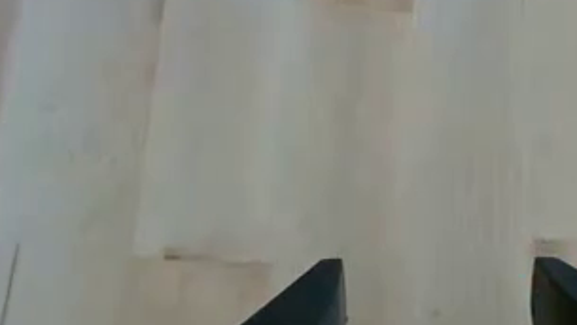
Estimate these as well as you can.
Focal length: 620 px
Prompt: How far into the scene is the spot at (97,278), counting from the camera? Use mm.
Response: 201 millimeters

Prompt: distance camera the table at (417,76)
Use mm.
Response: 216 millimeters

Prompt: I'd like the distance from the camera to the spot at (521,178). Use mm.
Response: 205 millimeters

Prompt: The spot at (443,223) closer than 470 millimeters to the lens? Reply YES or NO.
Response: YES

Prompt: What's the range from the camera to the spot at (279,206)? Use mm.
Response: 205 millimeters

Prompt: If I drew a straight line from the spot at (392,256) to the table at (417,76), how long would it be? Use mm.
Response: 65 millimeters

